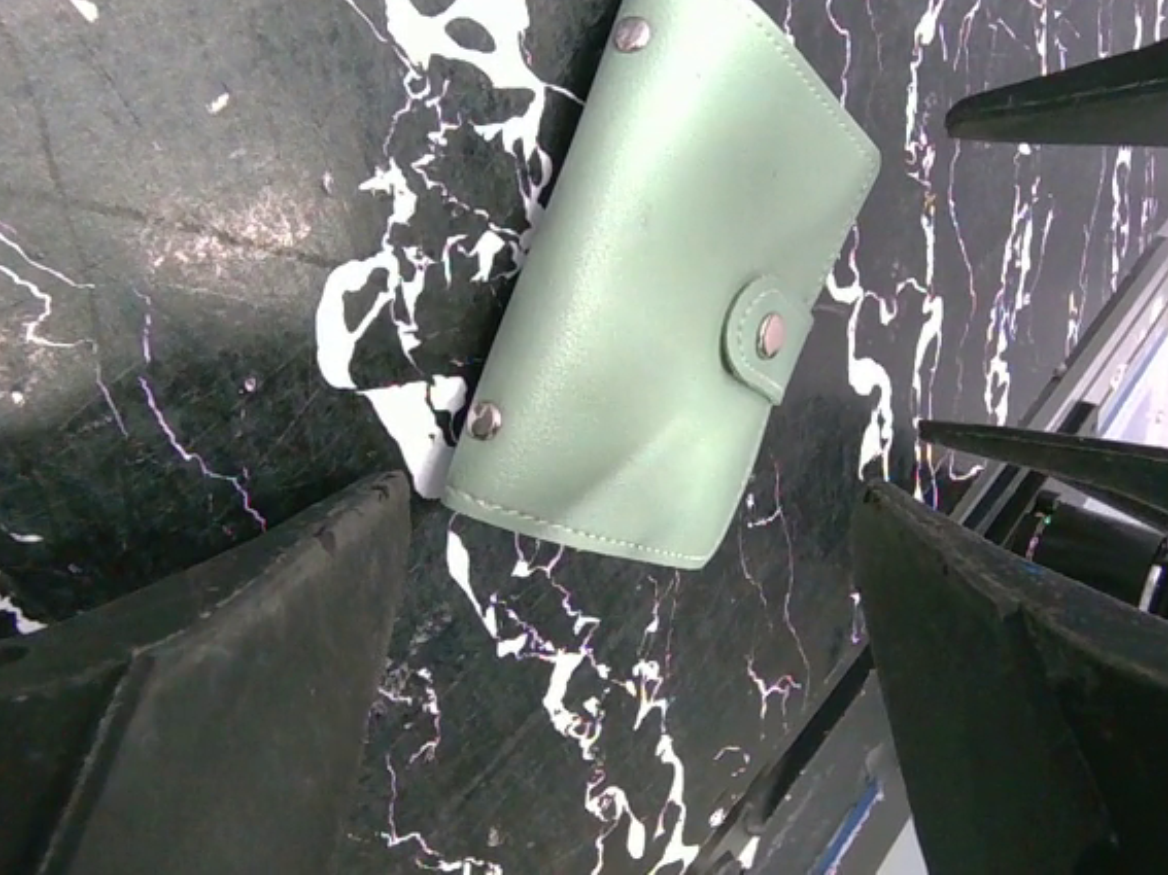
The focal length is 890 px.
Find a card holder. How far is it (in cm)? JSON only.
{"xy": [717, 173], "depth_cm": 16.6}
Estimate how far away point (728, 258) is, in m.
0.173
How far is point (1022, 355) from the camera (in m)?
0.394
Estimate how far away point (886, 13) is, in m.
0.238
